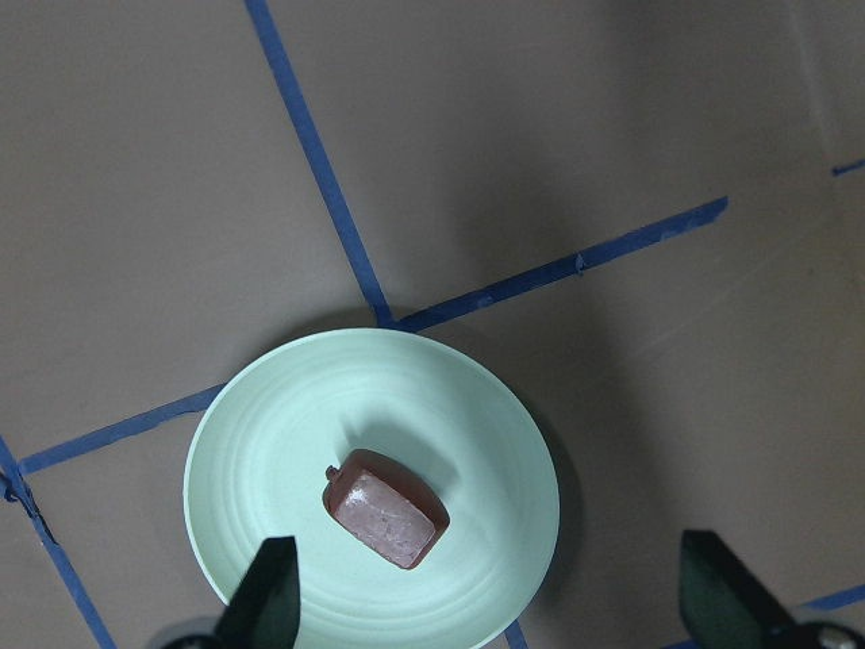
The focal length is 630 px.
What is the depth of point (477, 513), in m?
0.351
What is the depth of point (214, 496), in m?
0.343
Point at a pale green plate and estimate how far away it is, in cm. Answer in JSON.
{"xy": [398, 395], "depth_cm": 33.8}
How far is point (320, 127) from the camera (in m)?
0.318
